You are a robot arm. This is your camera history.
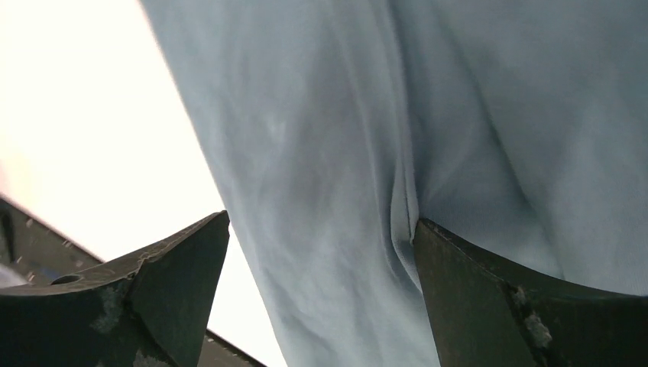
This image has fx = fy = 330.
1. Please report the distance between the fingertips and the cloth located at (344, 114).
~4.9 centimeters
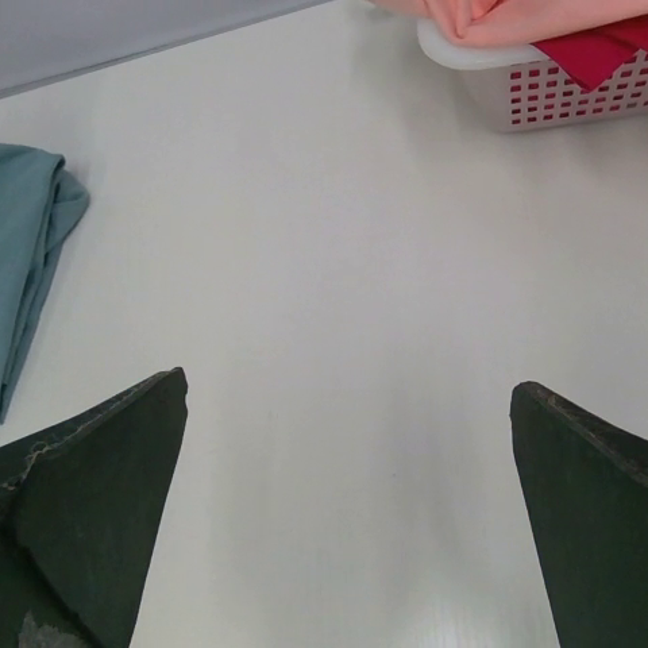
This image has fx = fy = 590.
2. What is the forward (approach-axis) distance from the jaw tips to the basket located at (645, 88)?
~26.1 centimeters
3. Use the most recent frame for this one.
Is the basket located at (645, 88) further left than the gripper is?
No
